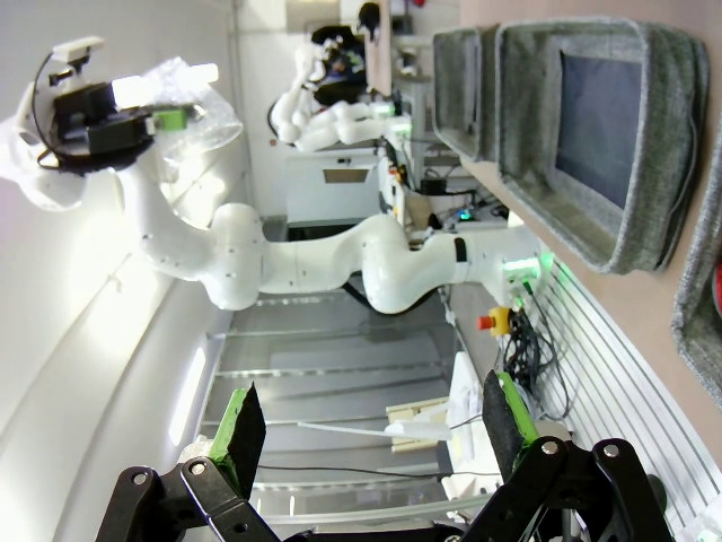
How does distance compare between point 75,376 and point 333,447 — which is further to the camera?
point 333,447

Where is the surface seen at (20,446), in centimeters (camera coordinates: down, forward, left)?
(67.0, 117.3, 136.5)

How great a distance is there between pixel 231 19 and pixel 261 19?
16.56 inches

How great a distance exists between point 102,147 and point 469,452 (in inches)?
44.30

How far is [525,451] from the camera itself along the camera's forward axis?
9.9 cm

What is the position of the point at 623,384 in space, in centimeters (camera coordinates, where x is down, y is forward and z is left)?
(16.8, 56.4, -43.5)

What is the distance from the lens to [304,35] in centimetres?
506.0

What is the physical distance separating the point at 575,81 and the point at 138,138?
19.57 inches

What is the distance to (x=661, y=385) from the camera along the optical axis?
46.7cm

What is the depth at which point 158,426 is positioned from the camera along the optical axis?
2356 millimetres

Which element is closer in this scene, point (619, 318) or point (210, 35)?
point (619, 318)

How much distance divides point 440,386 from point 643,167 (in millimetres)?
3853

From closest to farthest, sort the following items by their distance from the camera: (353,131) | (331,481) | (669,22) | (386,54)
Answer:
(669,22) → (386,54) → (353,131) → (331,481)

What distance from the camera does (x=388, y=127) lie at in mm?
2205

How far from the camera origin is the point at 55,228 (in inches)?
62.47

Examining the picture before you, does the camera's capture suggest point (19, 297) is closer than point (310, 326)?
Yes

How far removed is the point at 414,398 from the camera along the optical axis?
3753 millimetres

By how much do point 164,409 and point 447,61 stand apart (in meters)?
2.63

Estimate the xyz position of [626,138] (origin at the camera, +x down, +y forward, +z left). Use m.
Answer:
(-0.146, 0.342, -0.276)

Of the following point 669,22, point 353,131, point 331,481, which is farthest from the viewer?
point 331,481

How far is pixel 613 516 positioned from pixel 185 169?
3.80m

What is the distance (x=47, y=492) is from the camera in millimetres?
1251

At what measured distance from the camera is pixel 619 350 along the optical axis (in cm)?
57.8
